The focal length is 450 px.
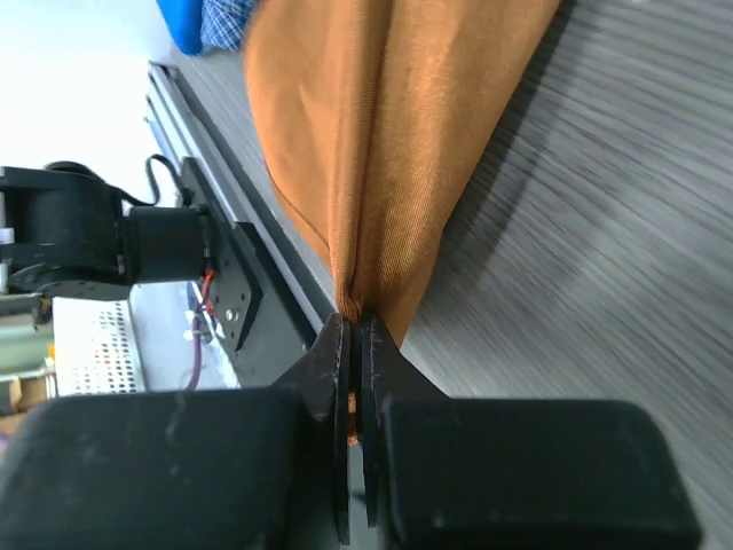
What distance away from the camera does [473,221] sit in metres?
0.17

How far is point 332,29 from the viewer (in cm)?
18.8

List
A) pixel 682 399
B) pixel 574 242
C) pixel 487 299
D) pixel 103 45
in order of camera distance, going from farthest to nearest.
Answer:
pixel 103 45
pixel 487 299
pixel 574 242
pixel 682 399

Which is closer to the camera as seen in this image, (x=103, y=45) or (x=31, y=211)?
(x=31, y=211)

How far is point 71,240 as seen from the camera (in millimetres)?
295

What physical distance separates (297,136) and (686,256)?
16.3 cm

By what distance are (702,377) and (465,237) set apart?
8.6cm

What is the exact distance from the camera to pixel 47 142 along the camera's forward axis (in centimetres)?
55.7

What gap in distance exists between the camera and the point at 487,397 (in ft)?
0.56

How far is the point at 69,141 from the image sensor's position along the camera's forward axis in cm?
56.9

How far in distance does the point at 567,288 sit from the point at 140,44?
23.46 inches

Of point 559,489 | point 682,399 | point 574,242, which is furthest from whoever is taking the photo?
point 574,242

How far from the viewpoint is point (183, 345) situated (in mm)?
503

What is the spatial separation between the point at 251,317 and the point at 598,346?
0.25 meters

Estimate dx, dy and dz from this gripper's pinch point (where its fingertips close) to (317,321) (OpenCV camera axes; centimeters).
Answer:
(-2.9, 1.2, 13.7)

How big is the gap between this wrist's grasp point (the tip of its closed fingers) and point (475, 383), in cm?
5.4

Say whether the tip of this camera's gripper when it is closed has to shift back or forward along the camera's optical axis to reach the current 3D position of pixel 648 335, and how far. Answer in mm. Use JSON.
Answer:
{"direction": "back", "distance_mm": 29}

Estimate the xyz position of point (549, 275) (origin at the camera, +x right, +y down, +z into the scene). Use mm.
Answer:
(58, 0, 143)

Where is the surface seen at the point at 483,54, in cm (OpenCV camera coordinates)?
(3.5, -6.7, 13.5)

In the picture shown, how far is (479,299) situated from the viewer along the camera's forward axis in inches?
6.59

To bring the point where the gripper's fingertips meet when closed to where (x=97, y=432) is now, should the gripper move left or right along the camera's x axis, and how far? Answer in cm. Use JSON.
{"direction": "left", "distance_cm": 1.7}

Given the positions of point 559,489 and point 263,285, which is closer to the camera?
point 559,489

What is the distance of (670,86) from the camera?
0.11m

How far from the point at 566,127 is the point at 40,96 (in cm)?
61.4

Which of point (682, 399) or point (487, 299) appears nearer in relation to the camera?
point (682, 399)

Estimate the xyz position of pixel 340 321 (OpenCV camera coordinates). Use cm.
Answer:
(-0.8, 1.4, 13.6)
